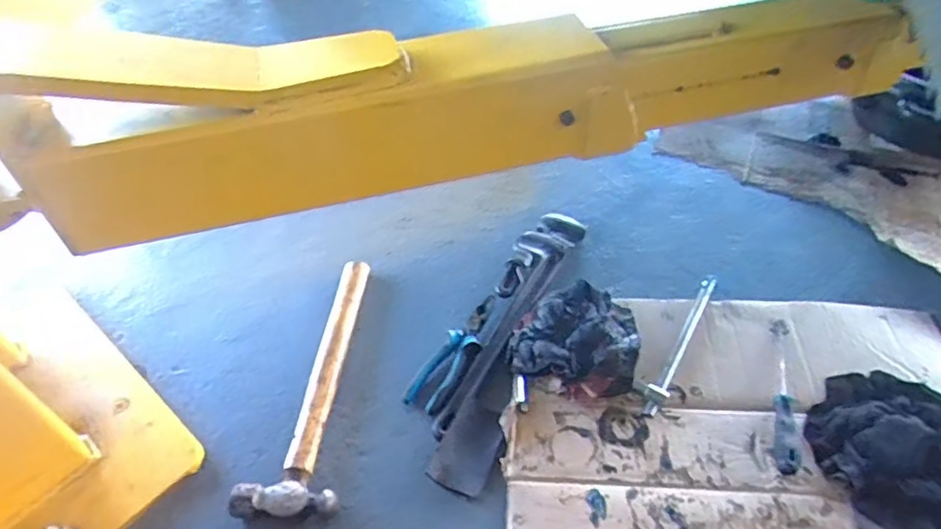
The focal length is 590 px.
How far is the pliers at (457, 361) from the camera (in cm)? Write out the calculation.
Opposite edges: (494, 295), (422, 408)
Actual size parallel to the image plane ≈ 18.2 cm
Size in the image = √((494 − 422)² + (408 − 295)²) = 134 px
Distance = focal length × actual size / size in the image = 590 × 18.2 / 134 = 80.1 cm
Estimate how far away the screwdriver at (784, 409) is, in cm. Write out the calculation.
Opposite edges: (784, 358), (784, 475)
Actual size parallel to the image plane ≈ 13.9 cm
Size in the image = 475 − 358 = 117 px
Distance = focal length × actual size / size in the image = 590 × 13.9 / 117 = 70.1 cm
